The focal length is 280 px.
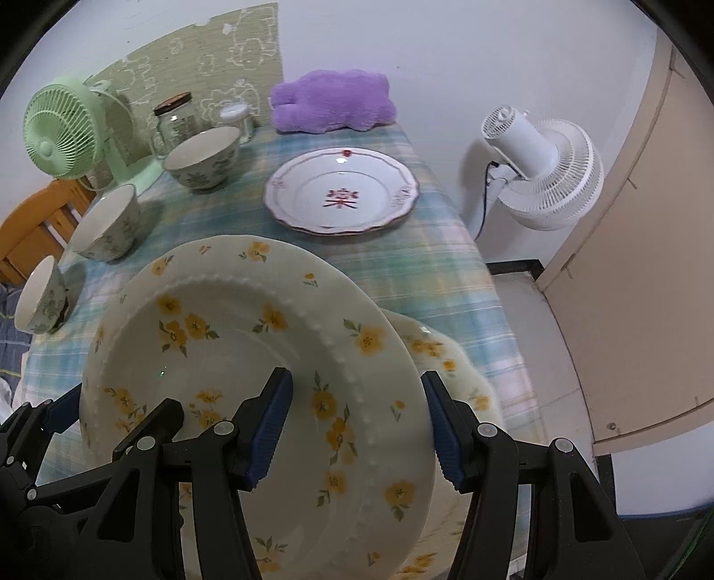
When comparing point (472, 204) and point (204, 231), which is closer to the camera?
point (204, 231)

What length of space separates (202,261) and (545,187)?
58.2cm

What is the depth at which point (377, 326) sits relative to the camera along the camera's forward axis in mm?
106

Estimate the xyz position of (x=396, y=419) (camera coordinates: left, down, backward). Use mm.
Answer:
(-15, 41, -93)

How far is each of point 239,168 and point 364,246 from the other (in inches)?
10.35

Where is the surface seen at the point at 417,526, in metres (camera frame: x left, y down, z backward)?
(-0.023, 0.082, -0.076)

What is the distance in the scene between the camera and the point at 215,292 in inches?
4.83

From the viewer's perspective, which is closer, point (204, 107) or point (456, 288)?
point (456, 288)

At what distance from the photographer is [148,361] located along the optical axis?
12.5cm

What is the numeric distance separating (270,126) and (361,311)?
20.84 inches

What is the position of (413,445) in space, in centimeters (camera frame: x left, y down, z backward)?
(-2.1, 5.1, -8.9)

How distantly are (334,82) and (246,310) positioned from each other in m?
0.45

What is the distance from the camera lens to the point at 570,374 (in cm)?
90.3

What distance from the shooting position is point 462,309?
243mm

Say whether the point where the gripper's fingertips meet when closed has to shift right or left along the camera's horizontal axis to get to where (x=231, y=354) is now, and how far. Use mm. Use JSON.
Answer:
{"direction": "left", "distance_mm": 65}

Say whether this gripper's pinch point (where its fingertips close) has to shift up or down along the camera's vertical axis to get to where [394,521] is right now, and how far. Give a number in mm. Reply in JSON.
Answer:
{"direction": "down", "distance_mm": 43}

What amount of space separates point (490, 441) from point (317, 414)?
0.238 feet

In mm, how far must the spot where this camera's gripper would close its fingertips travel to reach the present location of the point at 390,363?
34

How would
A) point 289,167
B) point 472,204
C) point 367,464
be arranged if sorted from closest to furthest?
point 367,464, point 289,167, point 472,204

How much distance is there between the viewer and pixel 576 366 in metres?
0.90

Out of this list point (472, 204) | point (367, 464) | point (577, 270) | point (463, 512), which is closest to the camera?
point (367, 464)

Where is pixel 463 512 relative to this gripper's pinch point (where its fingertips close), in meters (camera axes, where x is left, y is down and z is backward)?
(-0.074, 0.107, -0.011)

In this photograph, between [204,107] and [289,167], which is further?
[204,107]

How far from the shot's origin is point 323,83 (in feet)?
1.17

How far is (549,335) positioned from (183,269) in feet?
4.27

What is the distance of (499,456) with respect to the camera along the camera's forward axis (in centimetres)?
6.2

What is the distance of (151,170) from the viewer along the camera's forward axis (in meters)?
0.37
